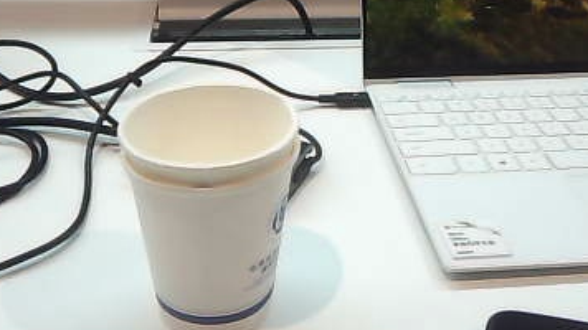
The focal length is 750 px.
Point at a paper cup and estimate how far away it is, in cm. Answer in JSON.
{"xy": [212, 213], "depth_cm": 28.7}
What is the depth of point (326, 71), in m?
0.576
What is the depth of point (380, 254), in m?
0.381
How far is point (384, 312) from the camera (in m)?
0.344
